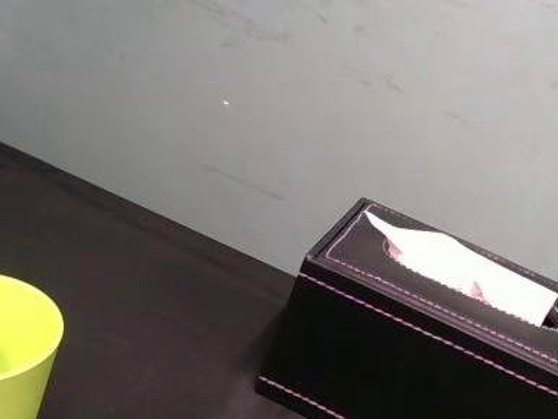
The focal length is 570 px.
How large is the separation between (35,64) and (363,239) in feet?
2.174

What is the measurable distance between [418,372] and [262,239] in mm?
492

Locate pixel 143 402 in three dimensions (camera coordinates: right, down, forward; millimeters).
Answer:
(-72, 103, 298)

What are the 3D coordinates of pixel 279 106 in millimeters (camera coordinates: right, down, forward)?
(1, -125, 709)

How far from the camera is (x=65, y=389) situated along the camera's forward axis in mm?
290

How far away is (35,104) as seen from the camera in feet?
2.762

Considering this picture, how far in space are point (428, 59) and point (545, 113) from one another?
0.450 feet

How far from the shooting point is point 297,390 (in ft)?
1.045

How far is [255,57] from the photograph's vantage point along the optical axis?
27.77 inches

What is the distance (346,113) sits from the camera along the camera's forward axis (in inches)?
26.86

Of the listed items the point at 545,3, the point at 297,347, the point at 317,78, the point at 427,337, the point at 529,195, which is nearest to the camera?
the point at 427,337

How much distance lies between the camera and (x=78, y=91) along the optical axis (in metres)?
0.809

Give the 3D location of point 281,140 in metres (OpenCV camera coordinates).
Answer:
(0.003, -0.084, 0.721)

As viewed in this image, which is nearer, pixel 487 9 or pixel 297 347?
pixel 297 347

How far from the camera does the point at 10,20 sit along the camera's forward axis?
2.688 ft

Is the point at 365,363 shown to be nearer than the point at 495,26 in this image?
Yes

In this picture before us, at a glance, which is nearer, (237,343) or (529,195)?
(237,343)

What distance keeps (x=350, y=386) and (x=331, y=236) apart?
8.5 centimetres

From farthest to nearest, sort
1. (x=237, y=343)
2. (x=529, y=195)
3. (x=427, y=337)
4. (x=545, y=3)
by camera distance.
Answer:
(x=529, y=195), (x=545, y=3), (x=237, y=343), (x=427, y=337)

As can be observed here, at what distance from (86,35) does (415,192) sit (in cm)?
47.8

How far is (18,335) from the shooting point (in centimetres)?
22.8

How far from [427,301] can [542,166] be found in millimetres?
404

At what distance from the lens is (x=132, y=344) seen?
13.25 inches
